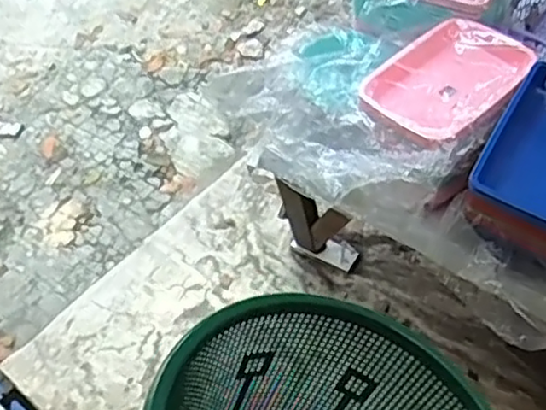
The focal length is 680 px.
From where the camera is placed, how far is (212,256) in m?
1.776

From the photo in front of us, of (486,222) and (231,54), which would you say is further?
(231,54)

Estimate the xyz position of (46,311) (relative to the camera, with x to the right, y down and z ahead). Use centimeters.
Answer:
(-55.0, 26.5, 175.7)

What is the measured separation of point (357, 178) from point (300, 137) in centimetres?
14.6

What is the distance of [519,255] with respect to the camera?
3.747 ft

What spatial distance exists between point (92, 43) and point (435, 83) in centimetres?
143.4

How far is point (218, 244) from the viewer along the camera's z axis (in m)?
1.799

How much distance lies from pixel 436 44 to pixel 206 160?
88.8 centimetres

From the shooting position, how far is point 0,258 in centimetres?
188.2

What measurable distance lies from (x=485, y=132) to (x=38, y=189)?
1.335 m

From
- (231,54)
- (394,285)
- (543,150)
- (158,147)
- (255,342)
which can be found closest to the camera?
(255,342)

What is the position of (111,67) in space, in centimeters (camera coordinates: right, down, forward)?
(-49.8, -43.1, 225.7)

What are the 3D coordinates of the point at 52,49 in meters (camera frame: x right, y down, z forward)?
(-0.703, -0.499, 2.357)

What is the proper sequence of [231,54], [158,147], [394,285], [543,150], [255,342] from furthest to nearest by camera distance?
[231,54], [158,147], [394,285], [543,150], [255,342]

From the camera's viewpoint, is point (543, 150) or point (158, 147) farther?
point (158, 147)

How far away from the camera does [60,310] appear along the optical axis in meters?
1.757

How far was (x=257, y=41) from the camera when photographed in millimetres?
2270

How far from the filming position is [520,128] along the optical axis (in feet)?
3.844

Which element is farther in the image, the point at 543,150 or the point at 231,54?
the point at 231,54

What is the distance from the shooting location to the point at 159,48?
231.6cm

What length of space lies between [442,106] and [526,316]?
0.405 metres

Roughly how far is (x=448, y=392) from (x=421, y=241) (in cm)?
74.6

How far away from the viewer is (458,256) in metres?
1.188
